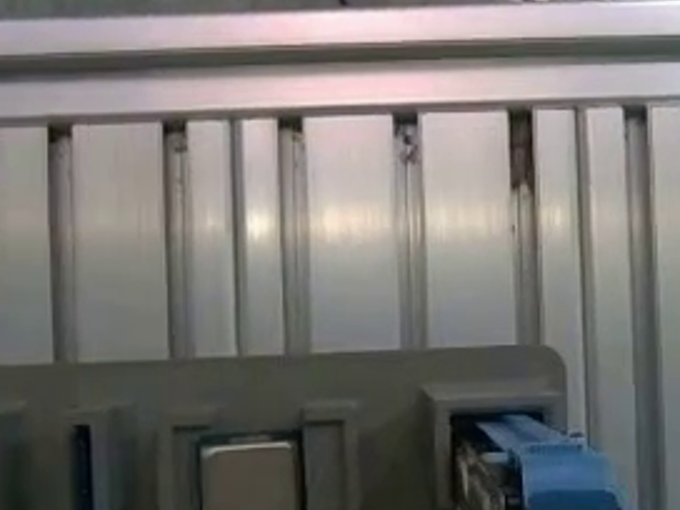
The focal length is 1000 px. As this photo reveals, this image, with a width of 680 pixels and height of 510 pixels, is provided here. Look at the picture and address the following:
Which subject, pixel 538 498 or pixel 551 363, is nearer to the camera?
pixel 538 498

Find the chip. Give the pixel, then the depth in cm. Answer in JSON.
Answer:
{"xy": [251, 488], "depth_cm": 32.1}

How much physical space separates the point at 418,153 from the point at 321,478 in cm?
11.8

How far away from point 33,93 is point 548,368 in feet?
0.659

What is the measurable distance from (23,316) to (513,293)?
16.9cm

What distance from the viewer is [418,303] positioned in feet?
1.133

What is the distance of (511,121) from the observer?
349 mm

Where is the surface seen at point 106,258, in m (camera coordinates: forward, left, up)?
(0.349, 0.080, -0.002)

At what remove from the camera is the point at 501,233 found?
0.343m

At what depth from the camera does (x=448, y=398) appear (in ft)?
0.982

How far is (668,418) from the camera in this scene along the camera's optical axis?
0.335 meters

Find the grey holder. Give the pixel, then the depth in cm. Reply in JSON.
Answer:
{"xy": [361, 393], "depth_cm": 33.1}

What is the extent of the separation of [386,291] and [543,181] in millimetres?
67

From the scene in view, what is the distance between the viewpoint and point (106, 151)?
35.2 cm

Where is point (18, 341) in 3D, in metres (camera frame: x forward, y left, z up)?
(0.347, 0.110, -0.030)

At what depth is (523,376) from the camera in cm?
32.7

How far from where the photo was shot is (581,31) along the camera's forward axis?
0.345 metres

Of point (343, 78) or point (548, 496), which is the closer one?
point (548, 496)

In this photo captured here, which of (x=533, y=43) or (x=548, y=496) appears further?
(x=533, y=43)
